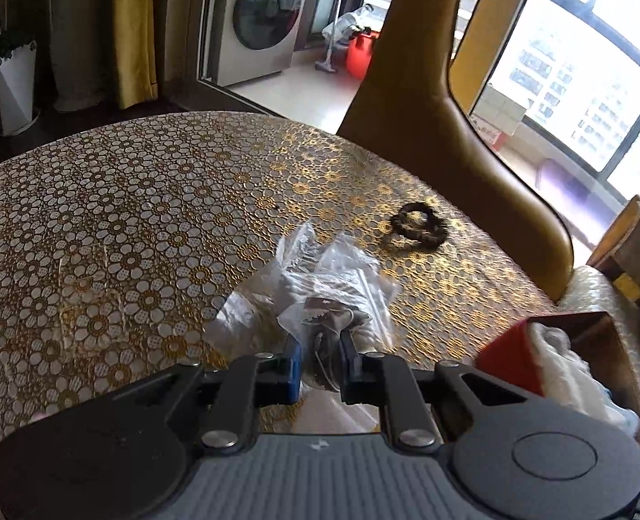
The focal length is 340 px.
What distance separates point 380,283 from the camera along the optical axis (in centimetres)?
29.2

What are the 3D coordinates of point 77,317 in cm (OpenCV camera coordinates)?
(-19.0, 4.5, 21.3)

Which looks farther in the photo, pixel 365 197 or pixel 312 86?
pixel 312 86

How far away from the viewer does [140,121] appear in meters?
0.380

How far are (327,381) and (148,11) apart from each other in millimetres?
1438

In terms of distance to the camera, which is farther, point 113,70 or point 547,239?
point 113,70

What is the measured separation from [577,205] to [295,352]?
7.585ft

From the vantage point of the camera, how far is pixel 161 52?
109.0 centimetres

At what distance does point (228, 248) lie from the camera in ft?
0.947

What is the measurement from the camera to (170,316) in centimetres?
23.7

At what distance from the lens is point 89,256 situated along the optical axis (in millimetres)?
247

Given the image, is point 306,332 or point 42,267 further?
point 42,267

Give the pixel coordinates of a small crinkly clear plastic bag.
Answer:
[322,319]

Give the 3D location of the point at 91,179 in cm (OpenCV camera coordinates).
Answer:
(-25.1, -8.8, 30.1)

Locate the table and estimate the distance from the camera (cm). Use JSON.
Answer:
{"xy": [97, 211], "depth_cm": 27.8}

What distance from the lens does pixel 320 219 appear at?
33.6 centimetres

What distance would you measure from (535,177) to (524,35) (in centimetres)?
94.1

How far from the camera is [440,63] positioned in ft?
1.790

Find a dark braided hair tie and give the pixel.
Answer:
(419, 228)

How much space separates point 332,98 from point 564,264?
1.531m
